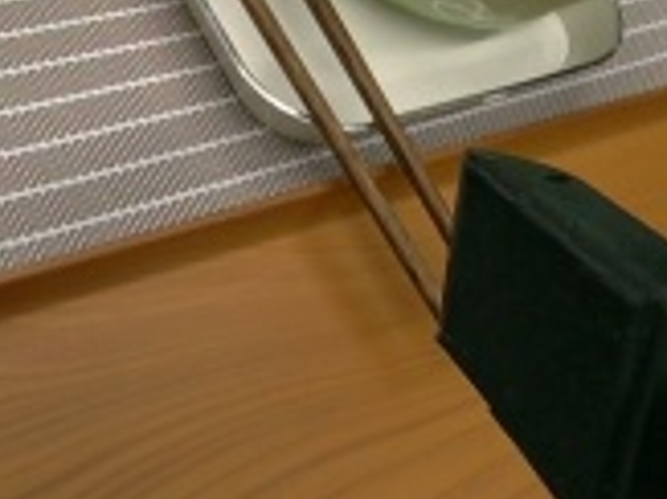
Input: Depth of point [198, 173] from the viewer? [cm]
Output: 24.6 cm
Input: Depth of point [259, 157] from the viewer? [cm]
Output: 25.7 cm
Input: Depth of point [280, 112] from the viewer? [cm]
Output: 25.0 cm
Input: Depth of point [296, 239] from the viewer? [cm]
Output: 24.5 cm
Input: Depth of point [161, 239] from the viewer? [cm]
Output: 21.7 cm
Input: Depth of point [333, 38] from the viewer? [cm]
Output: 25.9 cm
